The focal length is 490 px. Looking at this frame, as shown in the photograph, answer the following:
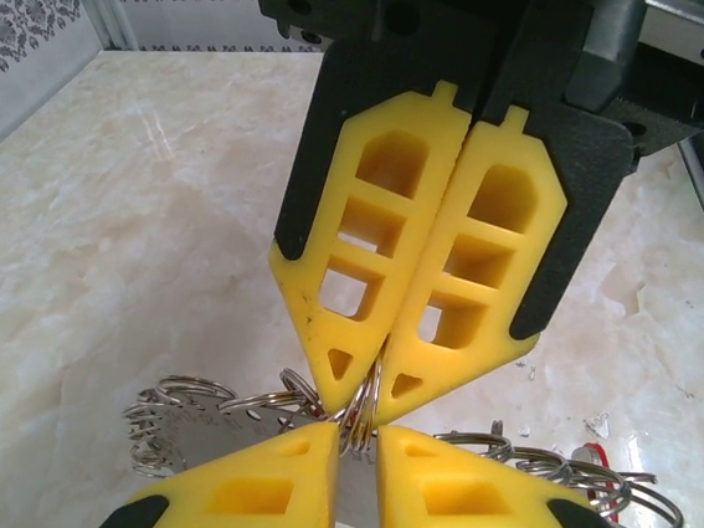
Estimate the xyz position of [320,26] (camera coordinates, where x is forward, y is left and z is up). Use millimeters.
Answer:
(110, 7, 53)

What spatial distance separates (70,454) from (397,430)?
0.290 meters

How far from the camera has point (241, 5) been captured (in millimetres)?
687

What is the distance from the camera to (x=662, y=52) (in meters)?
0.097

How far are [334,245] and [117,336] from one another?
1.054 feet

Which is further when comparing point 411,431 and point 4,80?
point 4,80

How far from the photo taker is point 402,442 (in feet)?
0.267

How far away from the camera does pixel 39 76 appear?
0.638m

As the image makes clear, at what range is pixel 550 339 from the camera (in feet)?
1.054

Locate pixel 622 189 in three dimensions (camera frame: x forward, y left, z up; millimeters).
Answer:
(411, -230, 63)

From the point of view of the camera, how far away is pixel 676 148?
441mm

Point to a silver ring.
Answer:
(360, 416)

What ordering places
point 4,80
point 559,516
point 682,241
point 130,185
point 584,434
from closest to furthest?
point 559,516, point 584,434, point 682,241, point 130,185, point 4,80

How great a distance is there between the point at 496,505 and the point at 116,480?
0.283 m

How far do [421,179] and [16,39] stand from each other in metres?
0.724

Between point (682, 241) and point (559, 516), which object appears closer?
point (559, 516)

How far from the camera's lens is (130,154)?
511 millimetres

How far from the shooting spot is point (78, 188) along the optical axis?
480 mm
